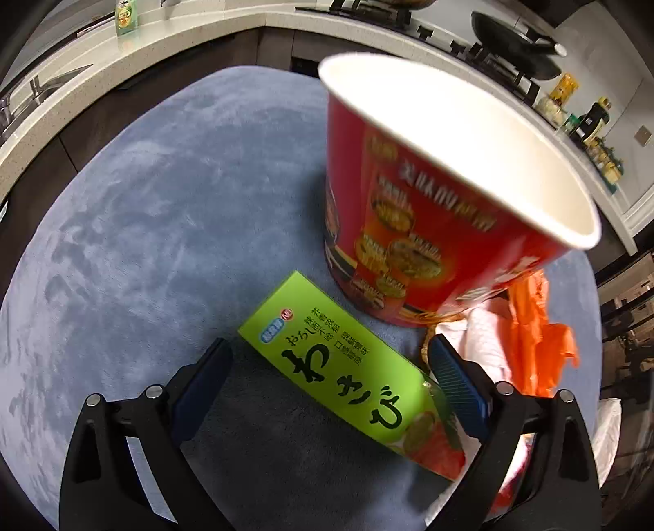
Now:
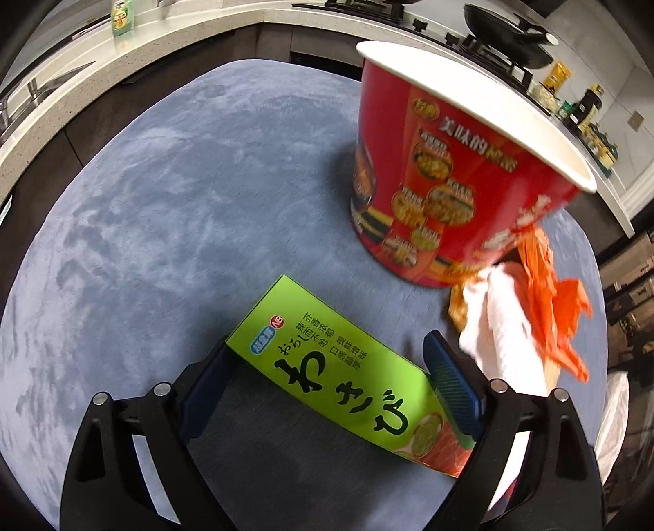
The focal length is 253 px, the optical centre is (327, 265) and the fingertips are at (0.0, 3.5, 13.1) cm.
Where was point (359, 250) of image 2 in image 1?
[330, 284]
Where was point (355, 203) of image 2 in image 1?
[326, 236]
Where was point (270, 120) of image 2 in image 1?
[254, 135]
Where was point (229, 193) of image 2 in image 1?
[203, 217]
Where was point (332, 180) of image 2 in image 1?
[308, 205]
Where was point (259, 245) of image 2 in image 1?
[228, 275]
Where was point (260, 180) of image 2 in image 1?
[235, 204]
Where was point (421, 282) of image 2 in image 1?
[392, 322]
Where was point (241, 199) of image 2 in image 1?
[214, 225]
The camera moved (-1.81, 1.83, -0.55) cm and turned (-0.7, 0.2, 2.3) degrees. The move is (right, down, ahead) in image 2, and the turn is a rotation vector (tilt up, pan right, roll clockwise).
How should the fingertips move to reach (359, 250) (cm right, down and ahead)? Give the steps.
In image 1: (330, 284)
Lens distortion: small
Without the rotation = (330, 284) rotated by (0.7, -0.2, -2.3) degrees = (330, 281)
Shift in y = 281 − 250 = 31 px
Pixels from centre = 281 − 265 = 16 px
Depth = (focal length × move down − pixels from centre × move ahead) ÷ shift = (253 × 1.83 − 16 × (-0.55)) ÷ 31 = (462.99 − (-8.8)) ÷ 31 = 471.79 ÷ 31 = 15.2 cm
Right of the camera = (x − centre x) × depth ÷ focal length = (359 − 327) × 15.2 ÷ 253 = 1.9 cm
Down from the camera = (y − centre y) × depth ÷ focal length = (250 − 265) × 15.2 ÷ 253 = -0.9 cm
From the fingertips = (right, down, depth) − fingertips = (1.9, -0.9, 15.2) − (0.0, 3.5, 13.1) = (1.9, -4.4, 2.1) cm
Between the fingers? no
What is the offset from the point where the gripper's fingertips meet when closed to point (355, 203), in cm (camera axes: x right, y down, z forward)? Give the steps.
In image 1: (326, 236)
Lens distortion: small
Without the rotation = (326, 236) rotated by (0.7, -0.2, -2.3) degrees = (324, 233)
Shift in x = 324 − 355 = -31 px
Pixels from centre = 324 − 327 = -3 px
Depth = (focal length × move right − pixels from centre × move ahead) ÷ shift = (253 × (-1.81) − (-3) × (-0.55)) ÷ (-31) = (-457.93 − 1.65) ÷ (-31) = -459.58 ÷ (-31) = 14.8 cm
Right of the camera = (x − centre x) × depth ÷ focal length = (355 − 327) × 14.8 ÷ 253 = 1.6 cm
Down from the camera = (y − centre y) × depth ÷ focal length = (203 − 265) × 14.8 ÷ 253 = -3.6 cm
From the fingertips = (right, down, depth) − fingertips = (1.6, -3.6, 14.8) − (0.0, 3.5, 13.1) = (1.6, -7.1, 1.7) cm
Between the fingers? no
